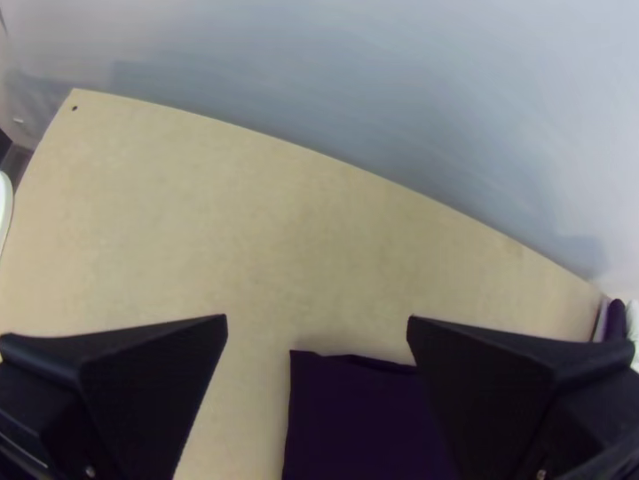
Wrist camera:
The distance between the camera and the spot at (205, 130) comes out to 273 millimeters.
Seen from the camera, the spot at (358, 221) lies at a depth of 297 millimeters.
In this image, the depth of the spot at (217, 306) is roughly 241 millimeters.
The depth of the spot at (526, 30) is 198 millimeters.
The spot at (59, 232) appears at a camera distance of 208 millimeters.
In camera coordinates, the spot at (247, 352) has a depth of 239 millimeters.
